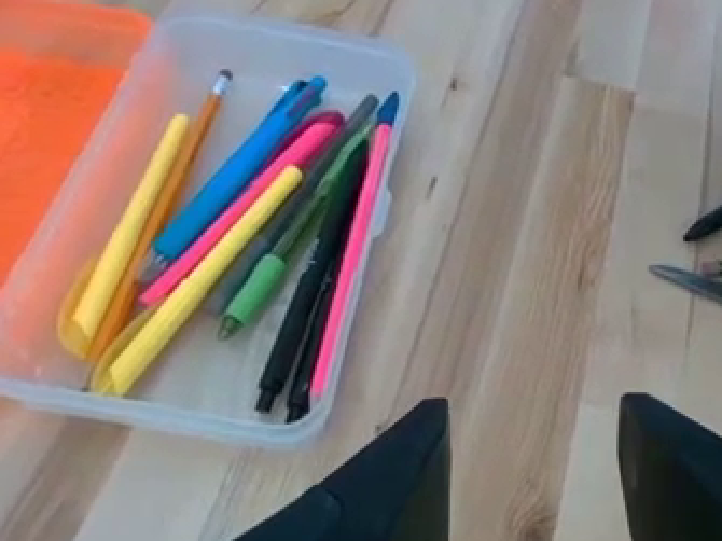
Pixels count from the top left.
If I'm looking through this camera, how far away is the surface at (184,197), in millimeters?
It's 356 millimeters away.
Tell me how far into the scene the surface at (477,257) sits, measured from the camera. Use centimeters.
I'd say 33.5 centimeters.
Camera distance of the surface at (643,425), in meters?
0.088 meters.
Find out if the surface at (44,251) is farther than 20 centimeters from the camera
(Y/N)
Y.
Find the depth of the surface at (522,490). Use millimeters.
271 millimeters or so.
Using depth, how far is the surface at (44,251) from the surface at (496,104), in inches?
I'd say 9.3 inches.
